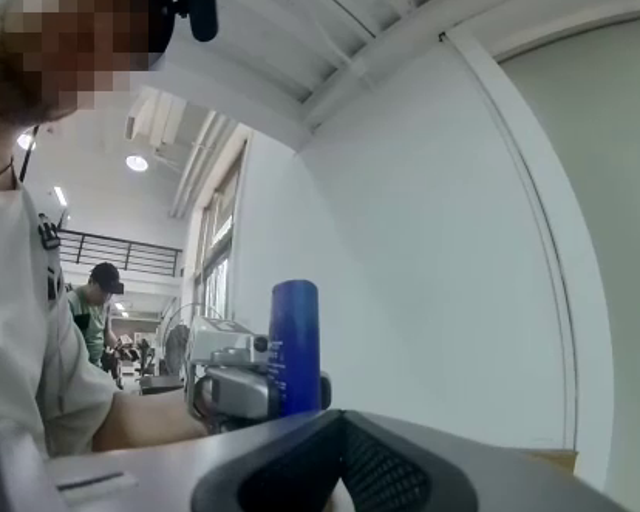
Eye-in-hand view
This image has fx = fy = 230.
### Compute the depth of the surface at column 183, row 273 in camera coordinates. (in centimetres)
490.1

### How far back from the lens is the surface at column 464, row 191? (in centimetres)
68.5

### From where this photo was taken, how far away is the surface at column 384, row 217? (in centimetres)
91.8

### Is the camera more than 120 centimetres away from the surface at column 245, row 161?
yes

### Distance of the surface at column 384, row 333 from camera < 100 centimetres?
yes

